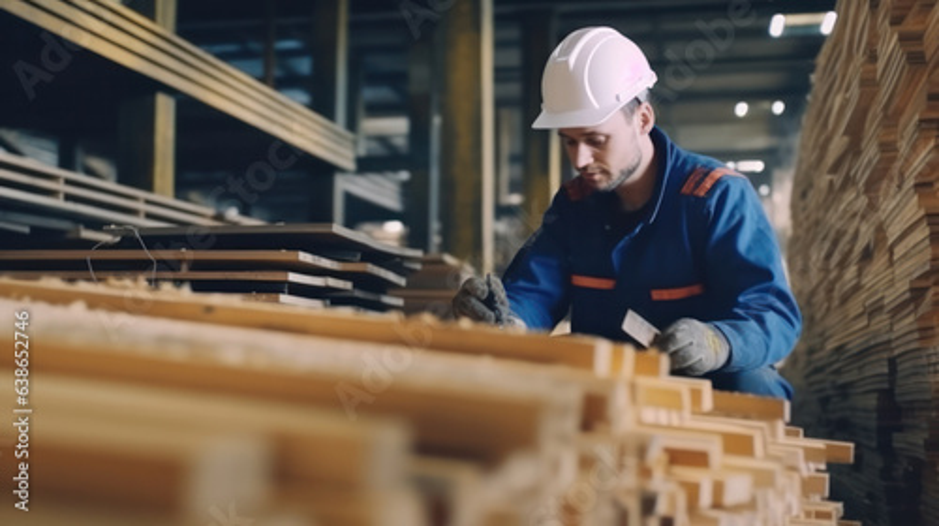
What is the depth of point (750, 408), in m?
2.809
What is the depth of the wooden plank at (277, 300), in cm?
429.1
